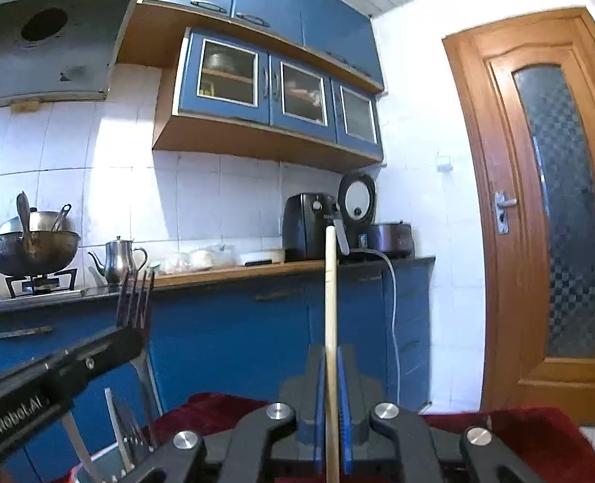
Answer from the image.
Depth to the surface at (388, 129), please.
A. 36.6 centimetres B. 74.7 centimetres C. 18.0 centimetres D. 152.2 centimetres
D. 152.2 centimetres
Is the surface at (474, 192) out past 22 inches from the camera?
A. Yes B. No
A. Yes
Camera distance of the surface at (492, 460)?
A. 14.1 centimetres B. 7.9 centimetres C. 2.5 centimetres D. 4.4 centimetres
D. 4.4 centimetres
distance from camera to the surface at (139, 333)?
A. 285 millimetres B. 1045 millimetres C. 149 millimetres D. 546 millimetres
C. 149 millimetres
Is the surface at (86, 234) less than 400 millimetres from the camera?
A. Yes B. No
B. No
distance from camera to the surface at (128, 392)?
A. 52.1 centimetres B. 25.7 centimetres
A. 52.1 centimetres
